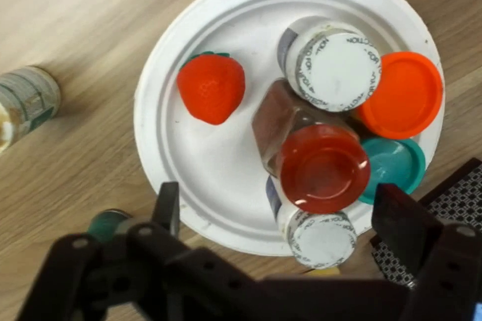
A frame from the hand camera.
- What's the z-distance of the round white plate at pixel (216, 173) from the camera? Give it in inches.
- I'd say 11.6 in.
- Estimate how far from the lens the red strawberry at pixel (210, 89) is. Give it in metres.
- 0.227 m or so.
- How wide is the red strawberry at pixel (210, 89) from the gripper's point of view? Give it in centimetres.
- About 4.5 cm across.
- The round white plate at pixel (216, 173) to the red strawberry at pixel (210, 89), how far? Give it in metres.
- Close to 0.089 m.
